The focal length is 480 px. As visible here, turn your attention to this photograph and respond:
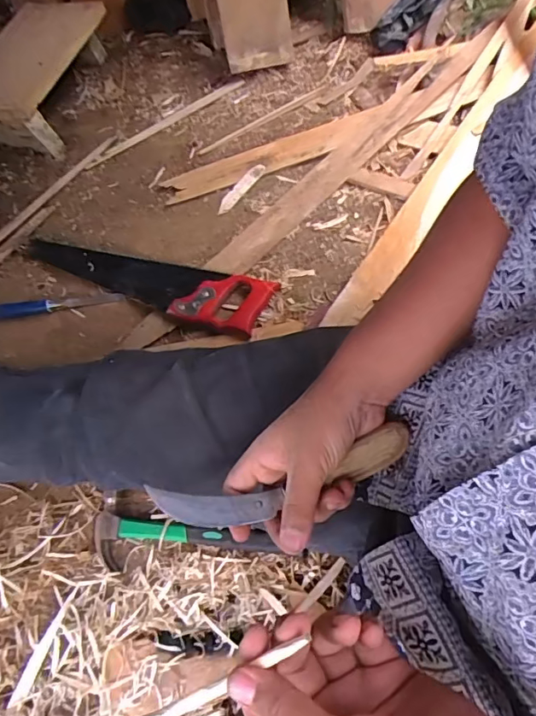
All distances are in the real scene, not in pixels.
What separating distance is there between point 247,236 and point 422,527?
583 millimetres

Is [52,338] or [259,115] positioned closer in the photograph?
[52,338]

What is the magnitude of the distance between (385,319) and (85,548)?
0.495 m

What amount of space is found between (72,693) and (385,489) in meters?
0.472

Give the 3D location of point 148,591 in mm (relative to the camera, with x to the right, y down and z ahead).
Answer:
(-142, 278, 576)

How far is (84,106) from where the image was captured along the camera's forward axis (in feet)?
3.366

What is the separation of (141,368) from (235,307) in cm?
24.9

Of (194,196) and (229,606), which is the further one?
(194,196)

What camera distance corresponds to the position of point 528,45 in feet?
2.462

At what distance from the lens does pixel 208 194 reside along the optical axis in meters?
0.816

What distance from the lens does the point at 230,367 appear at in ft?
1.559

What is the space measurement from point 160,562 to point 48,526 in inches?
6.76

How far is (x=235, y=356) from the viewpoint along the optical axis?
0.482 metres

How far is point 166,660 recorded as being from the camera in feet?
1.721

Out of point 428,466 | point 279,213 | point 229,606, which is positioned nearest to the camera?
point 428,466

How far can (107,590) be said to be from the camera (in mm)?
593

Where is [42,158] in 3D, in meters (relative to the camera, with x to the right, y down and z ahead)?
(-0.449, -0.397, 0.961)

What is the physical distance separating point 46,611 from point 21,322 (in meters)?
0.442

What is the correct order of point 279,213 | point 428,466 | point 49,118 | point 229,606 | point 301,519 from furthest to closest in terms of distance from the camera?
point 49,118
point 279,213
point 229,606
point 301,519
point 428,466

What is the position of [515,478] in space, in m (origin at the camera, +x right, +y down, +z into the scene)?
(0.115, 0.056, 0.224)

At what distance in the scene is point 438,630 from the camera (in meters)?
0.277

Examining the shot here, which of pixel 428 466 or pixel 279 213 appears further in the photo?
pixel 279 213

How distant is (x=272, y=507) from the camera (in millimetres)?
375
